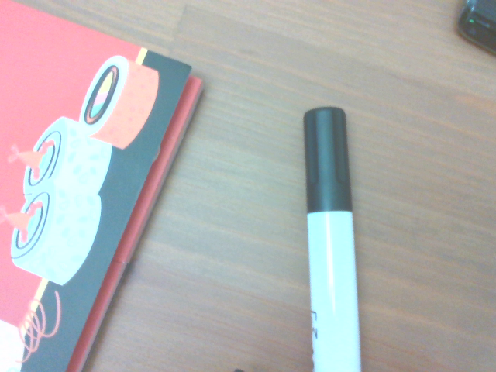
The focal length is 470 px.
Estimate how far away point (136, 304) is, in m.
0.158
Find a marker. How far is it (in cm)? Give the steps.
Pixel: (331, 242)
Endpoints: (309, 241), (354, 239)
Size in the image = sqrt((354 - 309)**2 + (241 - 239)**2) = 45 px
True size ~ 1.4 cm
Depth = focal length * true size / size in the image = 470 * 1.4 / 45 = 14.6 cm
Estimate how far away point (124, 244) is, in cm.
15.1
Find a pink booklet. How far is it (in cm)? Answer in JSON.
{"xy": [97, 108], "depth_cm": 15.3}
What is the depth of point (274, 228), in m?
0.162
